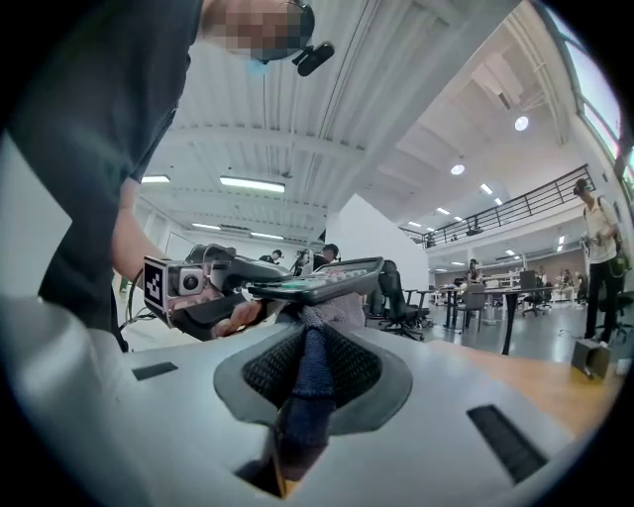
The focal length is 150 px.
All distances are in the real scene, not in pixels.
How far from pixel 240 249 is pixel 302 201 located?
3154 millimetres

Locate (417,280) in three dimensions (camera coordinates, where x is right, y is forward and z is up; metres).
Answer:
(3.139, 4.110, -0.951)

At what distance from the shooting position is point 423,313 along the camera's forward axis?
1.681 m

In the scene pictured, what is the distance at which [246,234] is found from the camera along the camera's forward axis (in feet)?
17.126

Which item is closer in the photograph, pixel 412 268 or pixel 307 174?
pixel 307 174

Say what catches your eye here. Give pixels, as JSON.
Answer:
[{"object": "dark blue cloth", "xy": [309, 368]}]

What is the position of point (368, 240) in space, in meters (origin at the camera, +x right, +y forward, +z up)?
(1.332, 3.769, 0.264)

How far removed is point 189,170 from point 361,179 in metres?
3.496

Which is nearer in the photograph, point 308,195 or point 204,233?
point 308,195

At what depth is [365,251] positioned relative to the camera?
3.620 m

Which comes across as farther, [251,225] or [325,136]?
[251,225]

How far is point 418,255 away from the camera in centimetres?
446.1

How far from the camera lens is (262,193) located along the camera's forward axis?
3362mm

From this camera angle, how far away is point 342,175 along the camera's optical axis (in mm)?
2544

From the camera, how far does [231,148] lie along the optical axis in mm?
1961

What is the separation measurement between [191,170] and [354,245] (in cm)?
406.9

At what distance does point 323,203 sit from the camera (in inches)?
142.29

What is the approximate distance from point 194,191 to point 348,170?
12.872 feet
